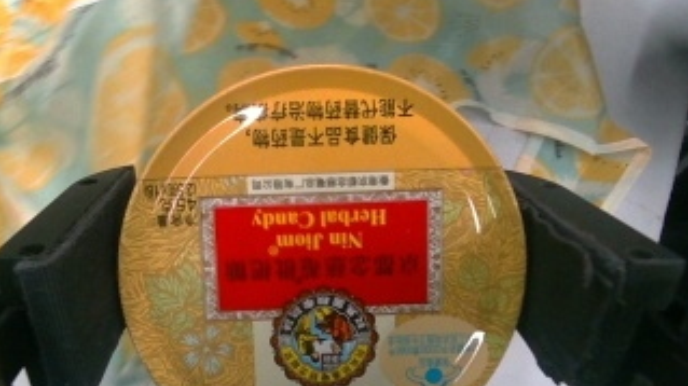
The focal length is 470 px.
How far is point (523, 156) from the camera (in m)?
0.26
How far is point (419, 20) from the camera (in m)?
0.28
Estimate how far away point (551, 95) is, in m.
0.25
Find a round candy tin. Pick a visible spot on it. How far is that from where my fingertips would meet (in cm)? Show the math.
Where the fingertips would meet: at (300, 221), depth ≈ 10.8 cm
Round candy tin: at (322, 249), depth ≈ 7.2 cm
Forward = object depth − fingertip depth = 7.2 − 10.8 = -3.6 cm
Right of the fingertips ≈ 0.2 cm
Down from the fingertips ≈ 0.6 cm
Distance = √(forward² + right² + down²) = √((-3.6)² + 0.2² + 0.6²) = 3.7 cm
